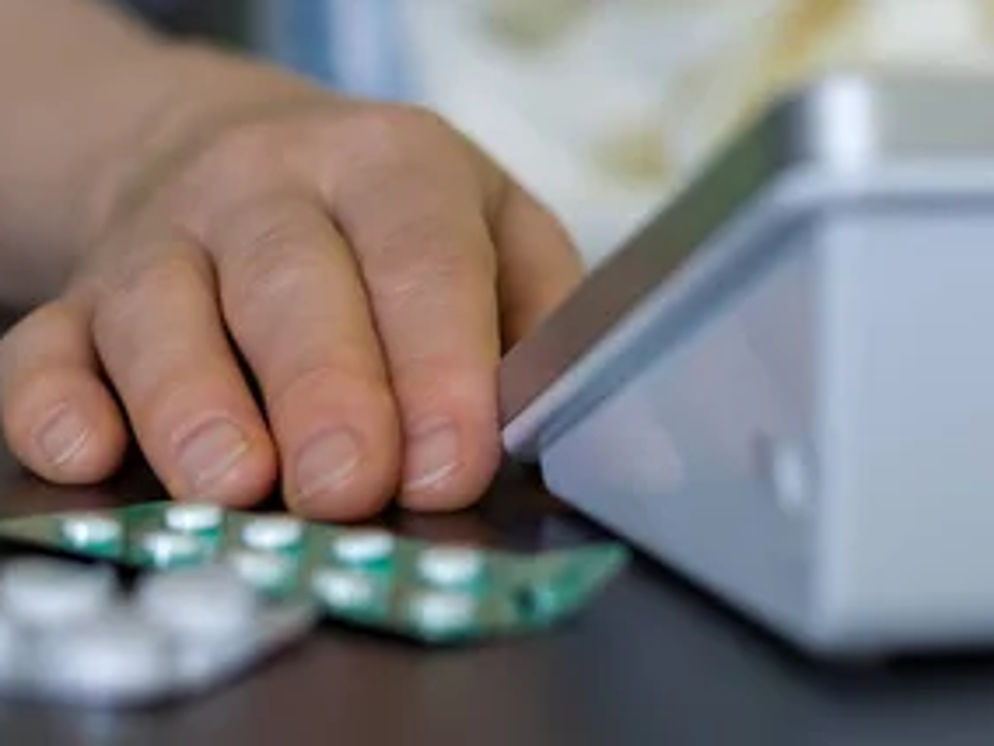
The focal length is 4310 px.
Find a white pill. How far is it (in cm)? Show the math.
Location: (103, 656)
Edges: (36, 660), (166, 656)
Span in pixels = √((166 - 36)² + (660 - 656)²) = 130 px
Actual span ≈ 1.6 cm
Depth = focal length · actual span / span in pixels = 4310 · 1.6 / 130 = 53.0 cm
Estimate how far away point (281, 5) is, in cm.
123.2
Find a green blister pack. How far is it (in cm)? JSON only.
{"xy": [334, 569], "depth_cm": 59.1}
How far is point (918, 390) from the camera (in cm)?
54.0
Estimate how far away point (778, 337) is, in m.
0.547
